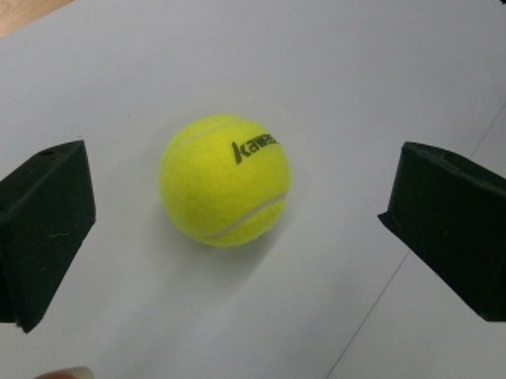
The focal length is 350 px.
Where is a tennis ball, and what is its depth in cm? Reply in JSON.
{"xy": [224, 171], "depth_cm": 14.7}
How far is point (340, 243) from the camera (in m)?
0.206
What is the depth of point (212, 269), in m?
0.190
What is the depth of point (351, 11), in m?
0.304
